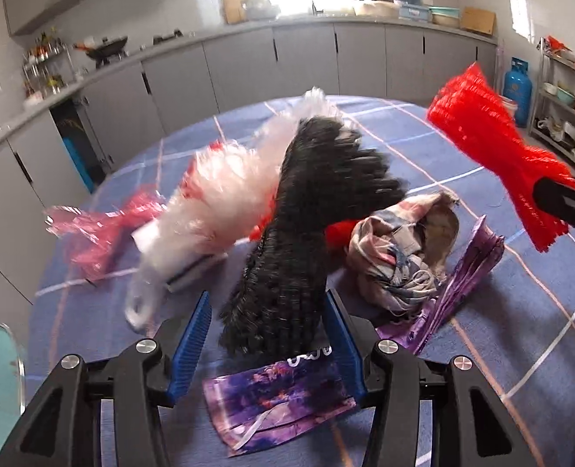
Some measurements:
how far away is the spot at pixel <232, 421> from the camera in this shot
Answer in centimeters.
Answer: 10.4 centimeters
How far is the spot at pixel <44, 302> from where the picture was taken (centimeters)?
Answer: 16.2 centimeters
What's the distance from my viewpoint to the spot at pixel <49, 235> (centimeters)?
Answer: 76.6 centimeters
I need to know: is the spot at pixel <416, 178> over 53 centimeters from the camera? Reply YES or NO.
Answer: NO
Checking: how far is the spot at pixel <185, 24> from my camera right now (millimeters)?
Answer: 1477 millimeters
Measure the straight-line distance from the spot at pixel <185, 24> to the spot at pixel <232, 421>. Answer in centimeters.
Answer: 229.9 centimeters
